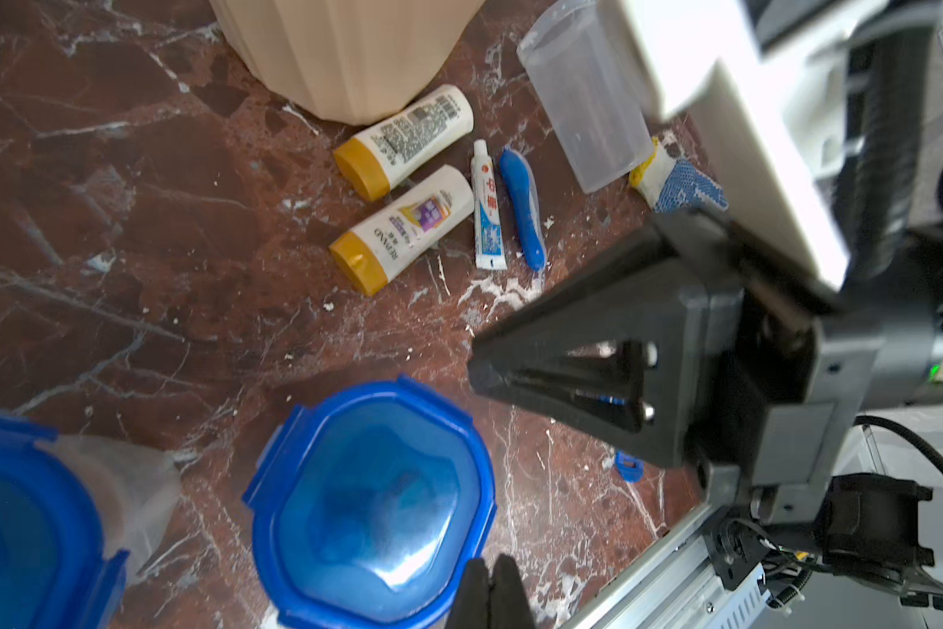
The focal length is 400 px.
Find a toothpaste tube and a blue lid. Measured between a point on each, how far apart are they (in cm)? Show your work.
Toothpaste tube: pixel (487, 215), depth ≈ 34.1 cm
Blue lid: pixel (369, 495), depth ≈ 14.1 cm
Difference in the image plane ≈ 16.3 cm
Depth difference = 34.1 − 14.1 = 20.0 cm
Straight-line distance = √(difference in the image plane² + depth difference²) = √(16.3² + 20.0²) = 25.8 cm
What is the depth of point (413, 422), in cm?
15.2
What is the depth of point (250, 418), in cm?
25.2
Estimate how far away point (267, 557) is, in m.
0.128
